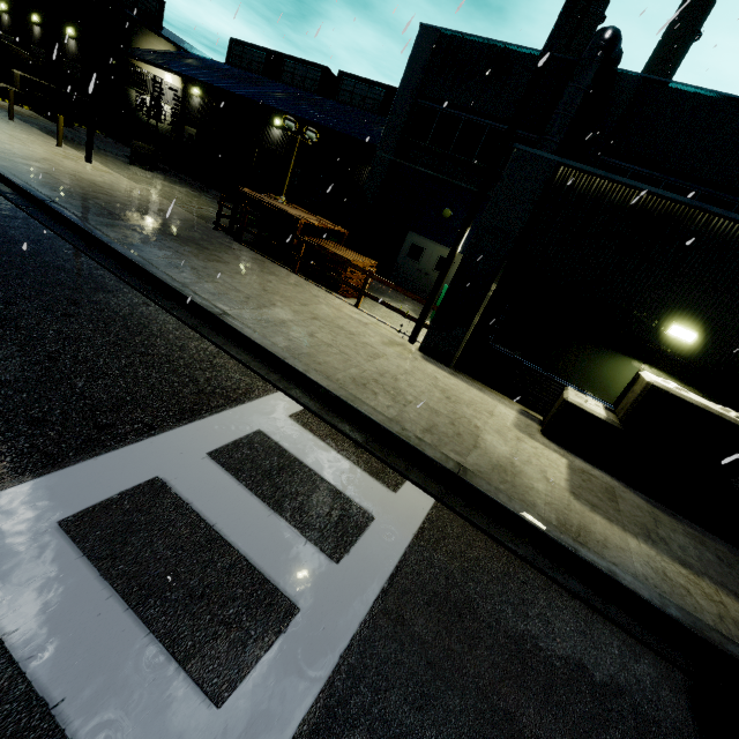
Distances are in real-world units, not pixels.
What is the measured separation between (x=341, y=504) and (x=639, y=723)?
331 cm

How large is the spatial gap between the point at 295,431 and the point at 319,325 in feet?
12.7

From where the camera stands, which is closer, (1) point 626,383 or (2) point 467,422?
(2) point 467,422

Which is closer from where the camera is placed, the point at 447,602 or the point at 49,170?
the point at 447,602

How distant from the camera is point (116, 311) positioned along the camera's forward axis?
609 centimetres

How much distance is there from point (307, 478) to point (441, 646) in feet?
6.94

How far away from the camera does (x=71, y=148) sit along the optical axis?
16.4 m

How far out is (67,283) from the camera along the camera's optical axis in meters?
6.29

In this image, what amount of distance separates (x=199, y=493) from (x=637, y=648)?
4989mm

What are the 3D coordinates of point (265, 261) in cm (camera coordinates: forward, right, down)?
(1181, -334, -345)

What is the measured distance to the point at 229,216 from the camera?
13.3m

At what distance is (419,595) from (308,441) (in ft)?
7.52

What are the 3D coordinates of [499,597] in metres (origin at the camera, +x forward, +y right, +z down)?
(3.94, 1.38, 2.43)

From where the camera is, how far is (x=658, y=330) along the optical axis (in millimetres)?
7504

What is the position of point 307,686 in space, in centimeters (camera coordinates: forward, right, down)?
(260, -43, 223)

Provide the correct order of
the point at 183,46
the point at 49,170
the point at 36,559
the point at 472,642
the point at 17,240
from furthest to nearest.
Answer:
the point at 183,46 > the point at 49,170 > the point at 17,240 > the point at 472,642 > the point at 36,559

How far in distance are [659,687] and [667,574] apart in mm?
1807

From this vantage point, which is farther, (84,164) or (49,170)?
(84,164)

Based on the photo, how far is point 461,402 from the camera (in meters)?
7.66

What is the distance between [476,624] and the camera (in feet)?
11.6

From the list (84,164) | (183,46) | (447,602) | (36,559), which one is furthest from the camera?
(183,46)

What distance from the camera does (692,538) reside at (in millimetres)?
6254

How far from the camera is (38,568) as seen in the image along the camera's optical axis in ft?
8.53
